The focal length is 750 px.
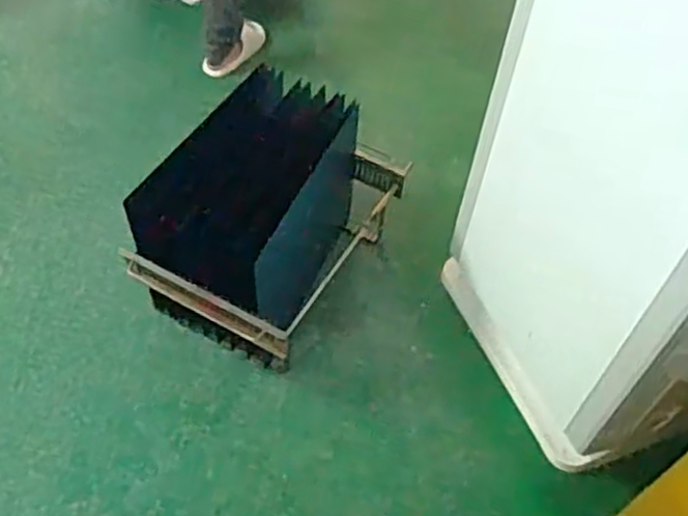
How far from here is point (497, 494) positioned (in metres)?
1.623

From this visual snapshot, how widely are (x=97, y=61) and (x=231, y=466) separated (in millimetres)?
1477

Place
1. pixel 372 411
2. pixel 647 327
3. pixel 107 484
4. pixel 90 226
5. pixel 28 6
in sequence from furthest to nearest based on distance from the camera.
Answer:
pixel 28 6, pixel 90 226, pixel 372 411, pixel 107 484, pixel 647 327

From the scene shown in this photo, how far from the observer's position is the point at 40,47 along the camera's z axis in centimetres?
242.2

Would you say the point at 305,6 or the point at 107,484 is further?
the point at 305,6

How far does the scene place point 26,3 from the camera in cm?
250.4

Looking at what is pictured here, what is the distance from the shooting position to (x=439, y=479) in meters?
1.628

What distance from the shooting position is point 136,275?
1651 millimetres

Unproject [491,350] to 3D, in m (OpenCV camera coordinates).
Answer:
(0.355, 0.223, 1.818)

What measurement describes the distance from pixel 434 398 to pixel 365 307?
0.322 m

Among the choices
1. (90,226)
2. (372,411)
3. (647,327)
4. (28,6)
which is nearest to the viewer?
(647,327)

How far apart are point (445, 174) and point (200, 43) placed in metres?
0.990

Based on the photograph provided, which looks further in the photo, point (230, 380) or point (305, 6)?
point (305, 6)

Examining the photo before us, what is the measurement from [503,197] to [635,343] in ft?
1.379

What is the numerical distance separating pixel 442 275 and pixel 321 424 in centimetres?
57.1

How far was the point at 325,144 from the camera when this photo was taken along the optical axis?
1644 millimetres

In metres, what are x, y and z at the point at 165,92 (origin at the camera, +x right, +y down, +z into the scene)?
(-0.567, -0.525, 2.351)

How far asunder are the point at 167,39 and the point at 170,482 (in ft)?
5.002

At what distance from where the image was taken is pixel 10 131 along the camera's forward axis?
222.1cm

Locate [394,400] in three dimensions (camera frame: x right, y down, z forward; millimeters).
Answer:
(116, 330, 1742)

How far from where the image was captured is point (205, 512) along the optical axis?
5.002ft

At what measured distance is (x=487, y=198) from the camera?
5.399 ft

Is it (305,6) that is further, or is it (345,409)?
(305,6)
